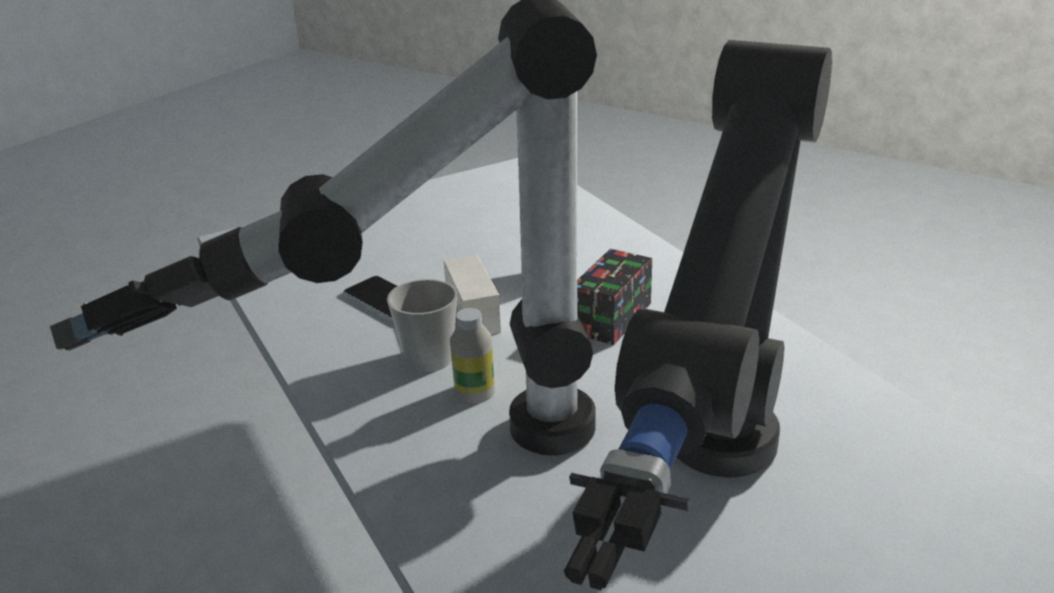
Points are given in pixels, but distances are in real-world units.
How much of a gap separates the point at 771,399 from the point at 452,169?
2653 mm

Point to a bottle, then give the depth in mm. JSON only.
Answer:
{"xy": [472, 358], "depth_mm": 1164}

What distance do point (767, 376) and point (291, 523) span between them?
1278mm

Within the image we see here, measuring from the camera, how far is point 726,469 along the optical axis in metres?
1.053

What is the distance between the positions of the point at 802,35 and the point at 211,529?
2658 millimetres

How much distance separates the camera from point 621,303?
50.68 inches

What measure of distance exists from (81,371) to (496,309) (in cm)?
162.8

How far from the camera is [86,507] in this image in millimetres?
2042

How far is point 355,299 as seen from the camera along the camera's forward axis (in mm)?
1420

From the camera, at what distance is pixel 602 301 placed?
50.21 inches

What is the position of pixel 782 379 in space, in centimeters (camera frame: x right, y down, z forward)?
(32.4, 10.5, 121.9)

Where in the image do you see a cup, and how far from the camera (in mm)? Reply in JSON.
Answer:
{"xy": [426, 328], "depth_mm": 1215}

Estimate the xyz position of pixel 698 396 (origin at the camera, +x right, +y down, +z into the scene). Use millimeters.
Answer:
(139, 81, 782)

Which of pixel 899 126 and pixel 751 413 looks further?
pixel 899 126

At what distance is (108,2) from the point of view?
412.7 centimetres

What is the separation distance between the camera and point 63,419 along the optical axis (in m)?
2.316

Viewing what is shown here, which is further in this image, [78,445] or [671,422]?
[78,445]

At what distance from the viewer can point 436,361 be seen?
1.253 m

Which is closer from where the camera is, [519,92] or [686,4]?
[519,92]
